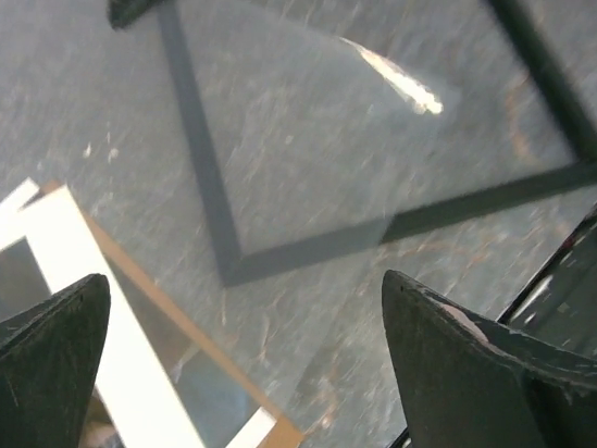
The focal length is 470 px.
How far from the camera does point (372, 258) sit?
1.274 feet

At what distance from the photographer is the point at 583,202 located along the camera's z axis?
1.349 feet

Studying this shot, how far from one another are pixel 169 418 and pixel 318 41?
1.184ft

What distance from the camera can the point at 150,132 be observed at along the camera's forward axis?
1.378ft

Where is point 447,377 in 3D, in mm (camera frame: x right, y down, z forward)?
(31, 32, 102)

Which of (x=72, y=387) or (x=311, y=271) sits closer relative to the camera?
(x=72, y=387)

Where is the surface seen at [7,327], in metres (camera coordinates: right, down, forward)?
(-0.061, 0.022, 0.092)

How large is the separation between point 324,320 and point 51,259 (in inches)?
9.10

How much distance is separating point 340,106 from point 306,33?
0.089 m

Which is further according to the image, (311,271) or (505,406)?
(311,271)

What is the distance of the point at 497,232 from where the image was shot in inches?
15.73

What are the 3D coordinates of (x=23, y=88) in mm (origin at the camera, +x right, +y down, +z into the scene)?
(-268, -133, 431)

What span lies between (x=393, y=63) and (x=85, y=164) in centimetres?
30.0

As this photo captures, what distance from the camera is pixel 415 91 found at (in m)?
0.443

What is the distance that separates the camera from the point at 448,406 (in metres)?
0.102

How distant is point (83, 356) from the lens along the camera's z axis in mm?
117

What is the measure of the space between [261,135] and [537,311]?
10.43 inches

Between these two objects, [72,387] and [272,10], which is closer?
[72,387]

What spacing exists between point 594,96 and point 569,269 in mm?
169

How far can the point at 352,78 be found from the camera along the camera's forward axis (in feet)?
1.462

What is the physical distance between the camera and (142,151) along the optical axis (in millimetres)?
413

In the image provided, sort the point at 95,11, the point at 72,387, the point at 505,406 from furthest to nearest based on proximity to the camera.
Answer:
the point at 95,11
the point at 72,387
the point at 505,406

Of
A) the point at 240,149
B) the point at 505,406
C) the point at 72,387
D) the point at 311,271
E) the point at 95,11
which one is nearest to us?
the point at 505,406
